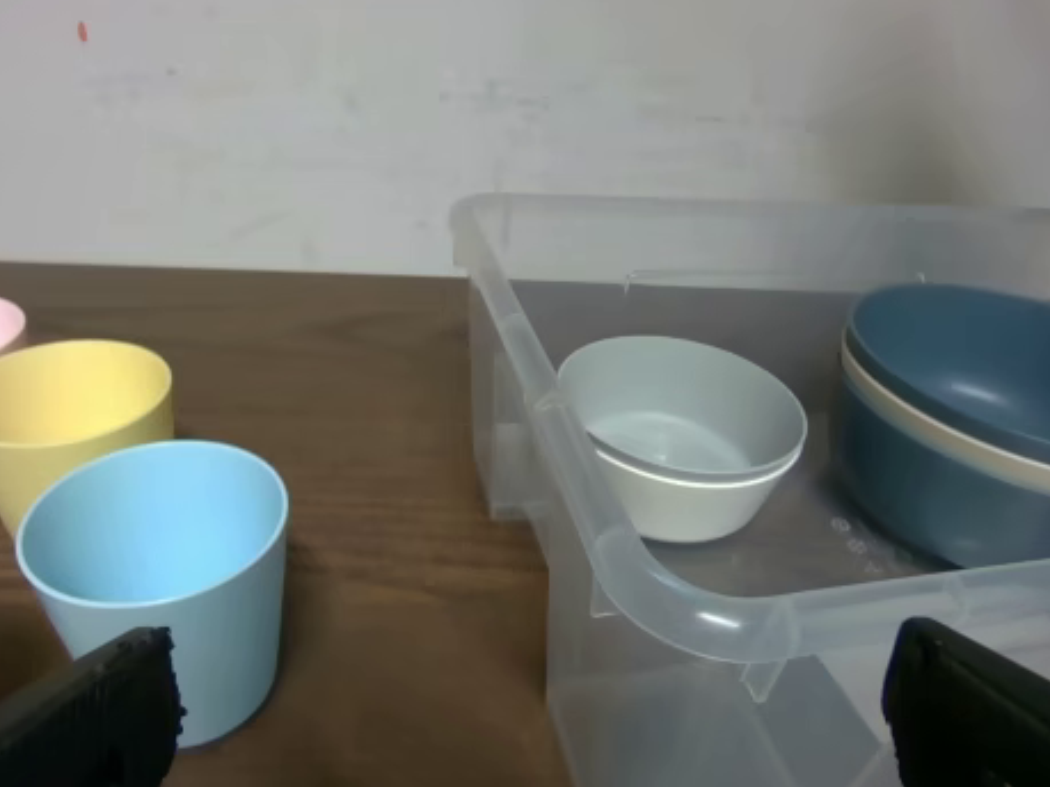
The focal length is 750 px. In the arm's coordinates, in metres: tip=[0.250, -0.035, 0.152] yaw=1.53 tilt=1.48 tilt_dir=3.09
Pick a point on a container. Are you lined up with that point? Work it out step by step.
Container: pixel (724, 637)
Going straight down, the gripper lands: below the image
Gap right in the image ≈ 0.046 m
Gap up in the image ≈ 0.040 m
Image right, in the arm's axes = (cos(yaw), sin(yaw)) = (cos(1.53), sin(1.53)) = (0.041, 0.999)
Image up, in the arm's axes = (-sin(yaw), cos(yaw)) = (-0.999, 0.041)
Move = gap right × image right + gap up × image up = 0.046 × (0.041, 0.999) + 0.040 × (-0.999, 0.041) = (-0.038, 0.048) m
New position = tip + move = (0.250, -0.035) + (-0.038, 0.048) = (0.212, 0.013) m
Length of the move = √((-0.038)² + 0.048²) = 0.061 m
Lined up (within 0.02 m)? 0.061 ≥ 0.02, so no
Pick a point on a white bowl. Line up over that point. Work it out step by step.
White bowl: pixel (1012, 467)
Going straight down, the gripper lands: below the image
Gap right in the image ≈ 0.219 m
Gap up in the image ≈ 0.188 m
Image right, in the arm's axes = (cos(yaw), sin(yaw)) = (cos(1.53), sin(1.53)) = (0.041, 0.999)
Image up, in the arm's axes = (-sin(yaw), cos(yaw)) = (-0.999, 0.041)
Move = gap right × image right + gap up × image up = 0.219 × (0.041, 0.999) + 0.188 × (-0.999, 0.041) = (-0.179, 0.226) m
New position = tip + move = (0.250, -0.035) + (-0.179, 0.226) = (0.071, 0.191) m
Length of the move = √((-0.179)² + 0.226²) = 0.288 m
Lined up before the move (within 0.02 m)? 0.288 ≥ 0.02, so no
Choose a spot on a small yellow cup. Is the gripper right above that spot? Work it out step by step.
Small yellow cup: pixel (62, 401)
Going straight down, the gripper lands: below the image
Gap right in the image ≈ -0.182 m
Gap up in the image ≈ 0.203 m
Image right, in the arm's axes = (cos(yaw), sin(yaw)) = (cos(1.53), sin(1.53)) = (0.041, 0.999)
Image up, in the arm's axes = (-sin(yaw), cos(yaw)) = (-0.999, 0.041)
Move = gap right × image right + gap up × image up = -0.182 × (0.041, 0.999) + 0.203 × (-0.999, 0.041) = (-0.210, -0.173) m
New position = tip + move = (0.250, -0.035) + (-0.210, -0.173) = (0.040, -0.208) m
Length of the move = √((-0.210)² + (-0.173)²) = 0.272 m
Lined up (within 0.02 m)? 0.272 ≥ 0.02, so no
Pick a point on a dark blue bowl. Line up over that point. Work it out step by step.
Dark blue bowl: pixel (1012, 367)
Going straight down, the gripper lands: below the image
Gap right in the image ≈ 0.294 m
Gap up in the image ≈ 0.307 m
Image right, in the arm's axes = (cos(yaw), sin(yaw)) = (cos(1.53), sin(1.53)) = (0.041, 0.999)
Image up, in the arm's axes = (-sin(yaw), cos(yaw)) = (-0.999, 0.041)
Move = gap right × image right + gap up × image up = 0.294 × (0.041, 0.999) + 0.307 × (-0.999, 0.041) = (-0.295, 0.306) m
New position = tip + move = (0.250, -0.035) + (-0.295, 0.306) = (-0.045, 0.271) m
Length of the move = √((-0.295)² + 0.306²) = 0.425 m
Lined up before the move (within 0.02 m)? 0.425 ≥ 0.02, so no
